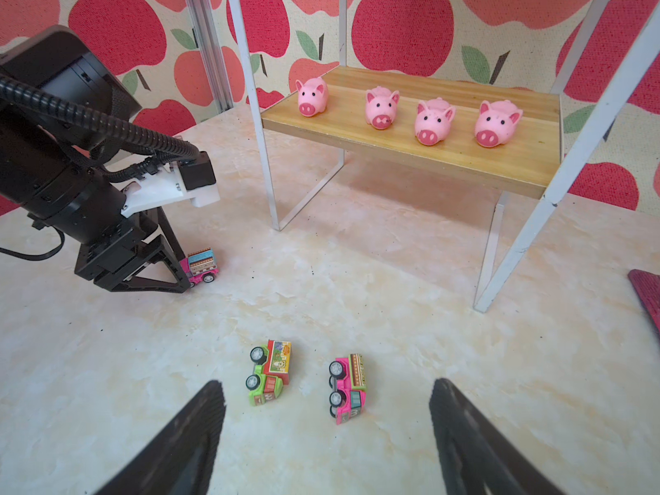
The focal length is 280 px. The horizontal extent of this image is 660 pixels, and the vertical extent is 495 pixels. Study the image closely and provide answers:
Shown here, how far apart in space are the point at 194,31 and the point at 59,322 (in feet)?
2.24

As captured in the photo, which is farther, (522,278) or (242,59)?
(522,278)

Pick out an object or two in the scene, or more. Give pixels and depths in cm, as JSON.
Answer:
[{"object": "pink car", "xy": [347, 388], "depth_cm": 24.8}, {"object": "green car", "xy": [269, 371], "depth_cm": 25.7}]

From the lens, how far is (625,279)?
1.131 ft

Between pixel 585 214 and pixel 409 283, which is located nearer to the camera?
pixel 409 283

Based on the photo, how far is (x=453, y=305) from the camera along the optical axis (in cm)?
32.8

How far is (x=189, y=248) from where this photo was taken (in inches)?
15.75

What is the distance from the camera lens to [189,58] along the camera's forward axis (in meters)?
0.68

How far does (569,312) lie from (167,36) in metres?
0.89

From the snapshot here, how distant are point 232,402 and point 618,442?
0.33 m

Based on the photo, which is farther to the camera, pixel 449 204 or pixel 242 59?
pixel 449 204

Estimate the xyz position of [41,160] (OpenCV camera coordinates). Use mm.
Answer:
(-223, -63, 209)

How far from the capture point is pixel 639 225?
0.41 m

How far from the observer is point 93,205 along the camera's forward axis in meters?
0.24

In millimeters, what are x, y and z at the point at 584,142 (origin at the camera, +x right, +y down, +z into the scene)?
(161, -62, 174)

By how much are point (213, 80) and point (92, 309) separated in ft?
2.13

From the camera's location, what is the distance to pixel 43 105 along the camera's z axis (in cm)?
16.7

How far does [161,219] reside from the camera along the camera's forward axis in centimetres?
33.1
